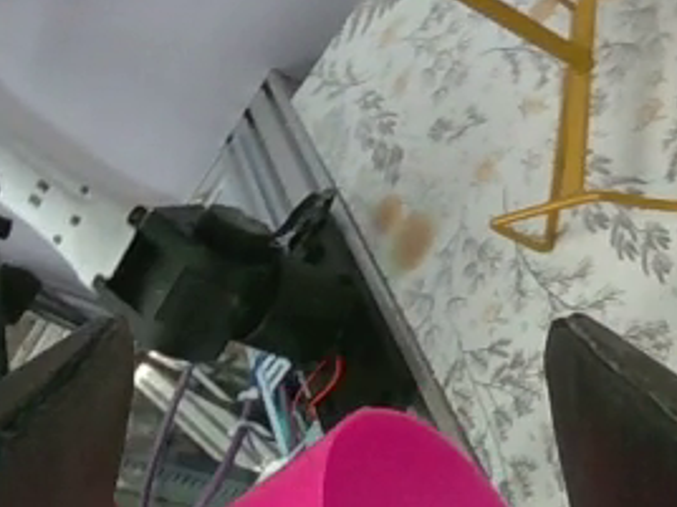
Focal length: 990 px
- What's farther from the viewpoint: point [663, 134] or point [473, 283]?
- Point [473, 283].
- Any idea how far point [473, 283] is from point [397, 155]?
- ~5.6 inches.
- Please estimate how far point [602, 351] lies from point [263, 467].
- ~22.3 inches.
- Tell me how far into the scene point [397, 155] sits, measured from the camera.
- ~26.3 inches.
- At what distance from the camera does point [263, 467] appear?
- ~26.1 inches.
